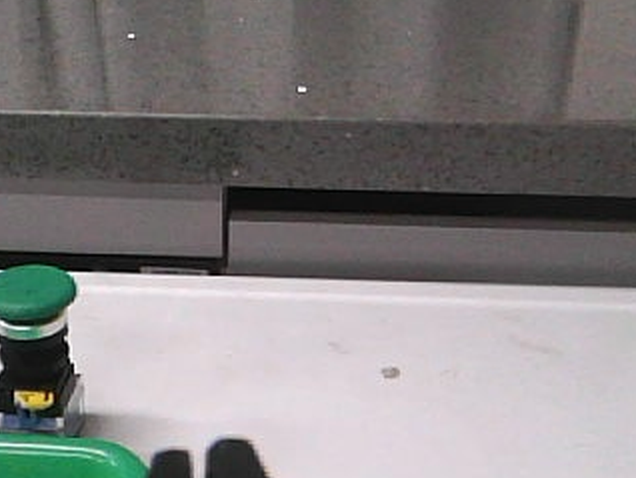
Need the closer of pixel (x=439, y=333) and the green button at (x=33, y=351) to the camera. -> the green button at (x=33, y=351)
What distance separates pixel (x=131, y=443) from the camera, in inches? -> 16 inches
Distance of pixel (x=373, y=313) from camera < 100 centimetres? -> yes
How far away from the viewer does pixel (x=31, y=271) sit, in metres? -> 0.39 metres
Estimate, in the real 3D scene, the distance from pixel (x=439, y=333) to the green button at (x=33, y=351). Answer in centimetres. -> 22 centimetres
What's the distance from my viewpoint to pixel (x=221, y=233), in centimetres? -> 56 centimetres
